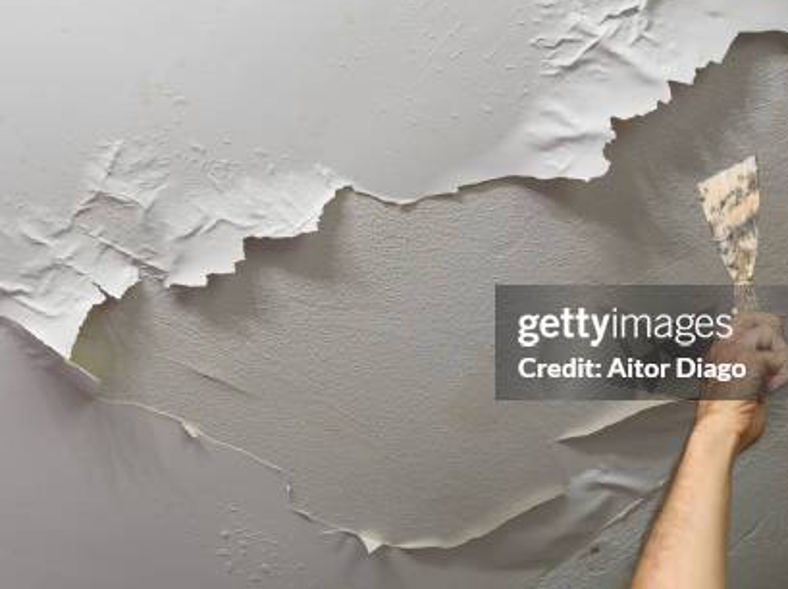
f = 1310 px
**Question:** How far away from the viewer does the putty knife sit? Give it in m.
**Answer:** 1.068

